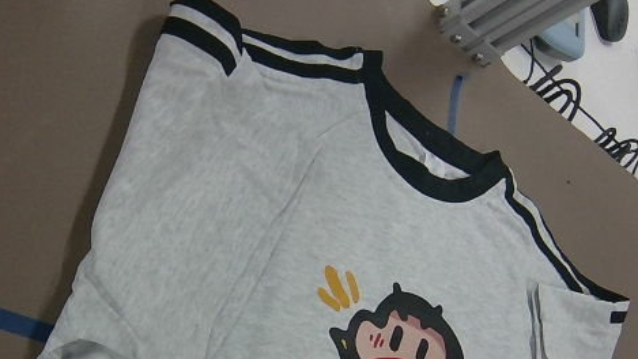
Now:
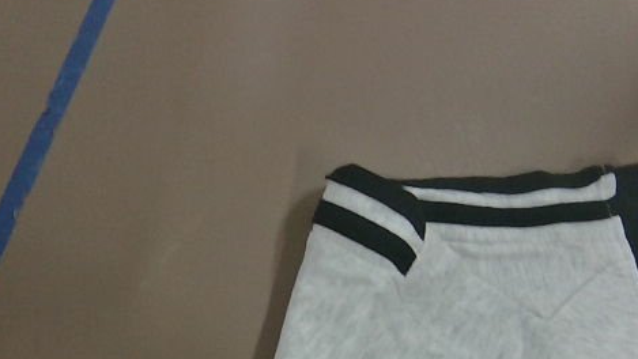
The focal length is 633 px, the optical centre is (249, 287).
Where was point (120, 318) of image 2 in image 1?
out of view
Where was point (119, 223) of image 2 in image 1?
out of view
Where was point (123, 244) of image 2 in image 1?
out of view
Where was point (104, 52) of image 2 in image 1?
out of view
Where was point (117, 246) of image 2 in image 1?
out of view
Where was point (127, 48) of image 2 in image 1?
out of view
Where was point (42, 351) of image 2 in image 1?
out of view
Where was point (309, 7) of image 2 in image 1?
out of view
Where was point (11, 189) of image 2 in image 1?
out of view
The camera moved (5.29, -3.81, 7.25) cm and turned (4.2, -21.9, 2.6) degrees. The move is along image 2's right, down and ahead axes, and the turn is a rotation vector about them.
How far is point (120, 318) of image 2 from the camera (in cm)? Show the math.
In image 1: out of view, so can't triangulate
Estimated depth ~ 27.7 cm
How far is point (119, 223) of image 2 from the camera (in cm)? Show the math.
In image 1: out of view, so can't triangulate
Estimated depth ~ 28.9 cm
